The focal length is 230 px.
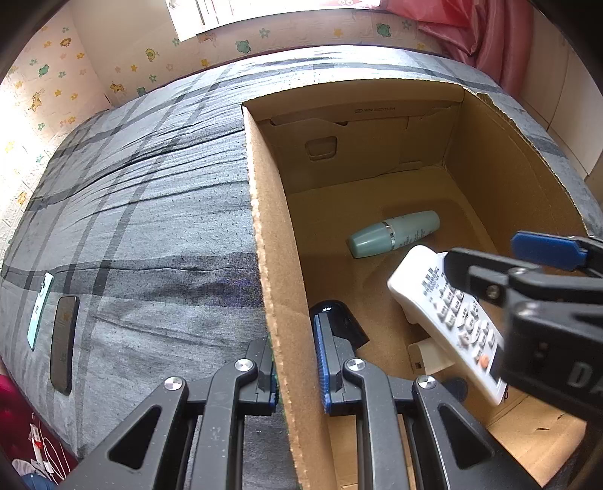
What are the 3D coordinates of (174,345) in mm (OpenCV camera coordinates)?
(-113, 78, 183)

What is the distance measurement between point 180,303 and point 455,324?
233 millimetres

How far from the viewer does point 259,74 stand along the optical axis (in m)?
0.48

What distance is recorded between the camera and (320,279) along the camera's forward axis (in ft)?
0.63

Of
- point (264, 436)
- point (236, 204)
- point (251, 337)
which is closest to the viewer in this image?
point (264, 436)

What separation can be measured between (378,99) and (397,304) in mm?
173

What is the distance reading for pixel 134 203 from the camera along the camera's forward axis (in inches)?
11.82

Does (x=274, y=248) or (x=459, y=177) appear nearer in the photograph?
(x=274, y=248)

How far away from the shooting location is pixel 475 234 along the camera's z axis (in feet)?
0.61

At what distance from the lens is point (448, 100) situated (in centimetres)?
14.6

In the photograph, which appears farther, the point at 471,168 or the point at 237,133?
the point at 237,133

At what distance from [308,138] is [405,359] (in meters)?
0.20

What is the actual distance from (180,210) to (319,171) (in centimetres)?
18.3

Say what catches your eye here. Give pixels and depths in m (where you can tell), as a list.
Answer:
- dark phone [64, 343]
- bed [143, 211]: 0.285 m
- open cardboard box [271, 264]: 0.089 m

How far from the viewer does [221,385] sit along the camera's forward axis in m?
0.07

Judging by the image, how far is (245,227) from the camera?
235 mm

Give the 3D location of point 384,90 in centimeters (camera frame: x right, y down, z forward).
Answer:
(7.3, -14.3, 14.5)

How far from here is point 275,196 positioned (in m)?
0.13
